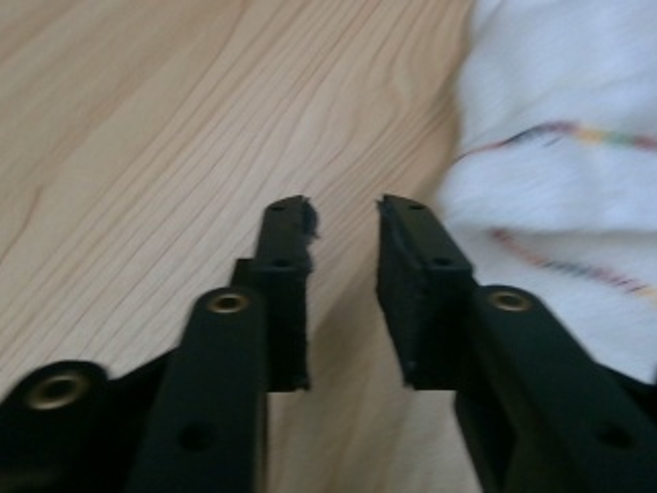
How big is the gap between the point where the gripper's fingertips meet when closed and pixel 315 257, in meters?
0.027

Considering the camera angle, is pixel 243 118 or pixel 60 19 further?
pixel 60 19

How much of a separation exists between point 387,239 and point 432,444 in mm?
54

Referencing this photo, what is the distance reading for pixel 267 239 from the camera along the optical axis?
0.293 ft

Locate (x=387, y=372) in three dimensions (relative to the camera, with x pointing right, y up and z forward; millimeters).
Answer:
(15, -34, 119)

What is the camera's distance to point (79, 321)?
0.125m

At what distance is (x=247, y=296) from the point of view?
0.248ft

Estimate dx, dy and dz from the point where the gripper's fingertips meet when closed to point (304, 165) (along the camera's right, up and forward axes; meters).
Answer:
(-0.009, 0.022, 0.038)

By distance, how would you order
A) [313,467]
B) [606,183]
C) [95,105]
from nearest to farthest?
[313,467]
[606,183]
[95,105]

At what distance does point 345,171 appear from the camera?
14.4 centimetres

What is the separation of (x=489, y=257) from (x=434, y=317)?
4.9cm

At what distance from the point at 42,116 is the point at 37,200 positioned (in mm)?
35

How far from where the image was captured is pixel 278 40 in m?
0.168

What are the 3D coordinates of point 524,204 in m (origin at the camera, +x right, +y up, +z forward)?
(0.056, 0.012, 0.129)

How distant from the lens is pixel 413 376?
0.084m

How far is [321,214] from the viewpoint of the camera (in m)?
0.138

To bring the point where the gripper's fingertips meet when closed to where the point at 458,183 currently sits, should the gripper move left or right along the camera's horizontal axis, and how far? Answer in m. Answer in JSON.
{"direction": "right", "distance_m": 0.036}

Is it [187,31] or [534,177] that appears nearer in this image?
[534,177]

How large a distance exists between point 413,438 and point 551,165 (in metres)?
0.090

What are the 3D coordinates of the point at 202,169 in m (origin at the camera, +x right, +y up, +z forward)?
(-0.042, 0.025, 0.145)

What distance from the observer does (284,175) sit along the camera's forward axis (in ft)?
0.472

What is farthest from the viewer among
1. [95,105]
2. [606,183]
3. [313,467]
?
[95,105]

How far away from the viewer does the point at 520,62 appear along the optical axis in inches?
6.04

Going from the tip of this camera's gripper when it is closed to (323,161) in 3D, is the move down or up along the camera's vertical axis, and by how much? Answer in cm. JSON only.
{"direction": "up", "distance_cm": 2.3}

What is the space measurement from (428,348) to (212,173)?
0.094m

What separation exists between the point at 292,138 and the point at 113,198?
0.201 feet
